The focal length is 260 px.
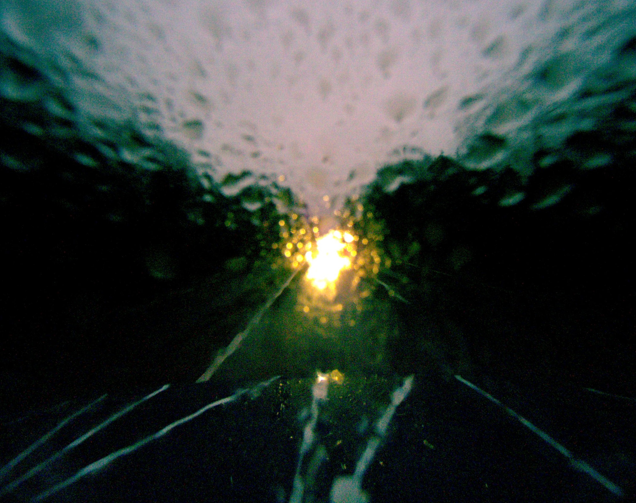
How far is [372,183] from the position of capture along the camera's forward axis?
55.6 m

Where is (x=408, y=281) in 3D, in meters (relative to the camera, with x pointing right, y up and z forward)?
(3.56, -1.19, 10.28)

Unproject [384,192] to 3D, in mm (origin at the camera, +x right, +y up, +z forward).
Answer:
(13420, 11873, 52268)

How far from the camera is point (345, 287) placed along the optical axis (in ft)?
30.5

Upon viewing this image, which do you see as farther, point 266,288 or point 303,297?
point 266,288

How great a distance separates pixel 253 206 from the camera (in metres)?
32.3

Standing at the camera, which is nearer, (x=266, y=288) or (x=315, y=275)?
(x=266, y=288)

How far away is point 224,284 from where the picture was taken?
1197 centimetres

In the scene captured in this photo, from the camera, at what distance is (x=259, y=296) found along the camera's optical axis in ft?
28.2

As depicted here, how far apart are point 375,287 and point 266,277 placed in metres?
6.36

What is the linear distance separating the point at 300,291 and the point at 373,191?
51.6 m

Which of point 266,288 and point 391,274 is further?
point 391,274

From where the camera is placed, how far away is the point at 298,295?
8.02 metres

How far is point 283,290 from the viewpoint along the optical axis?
902cm

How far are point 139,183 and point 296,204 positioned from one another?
178 ft

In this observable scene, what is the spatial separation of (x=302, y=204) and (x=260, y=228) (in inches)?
1716

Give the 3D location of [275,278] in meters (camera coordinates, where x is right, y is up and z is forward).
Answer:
(-2.02, -1.30, 12.76)

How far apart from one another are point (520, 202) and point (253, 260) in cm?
2714

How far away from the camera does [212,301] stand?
8499mm

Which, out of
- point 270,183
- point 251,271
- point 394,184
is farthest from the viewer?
point 270,183

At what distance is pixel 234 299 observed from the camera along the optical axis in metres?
8.57

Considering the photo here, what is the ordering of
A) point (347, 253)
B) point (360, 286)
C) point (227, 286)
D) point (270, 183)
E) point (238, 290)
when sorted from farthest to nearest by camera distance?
point (270, 183)
point (347, 253)
point (227, 286)
point (238, 290)
point (360, 286)

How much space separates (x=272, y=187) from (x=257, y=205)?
83.0 ft
